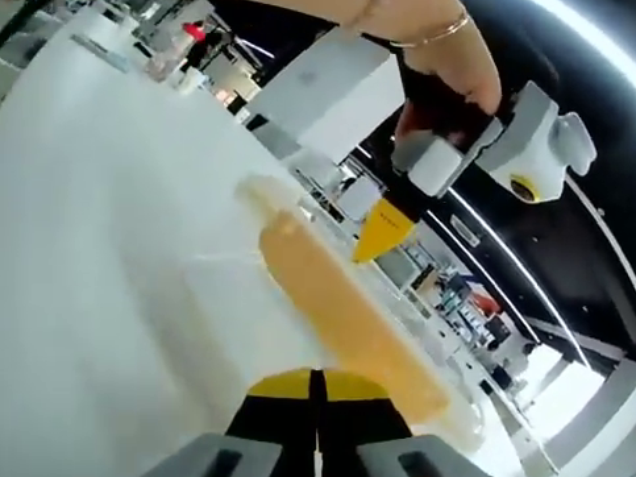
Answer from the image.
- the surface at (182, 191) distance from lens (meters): 0.286
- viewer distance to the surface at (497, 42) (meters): 1.758
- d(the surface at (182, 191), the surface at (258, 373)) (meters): 0.218
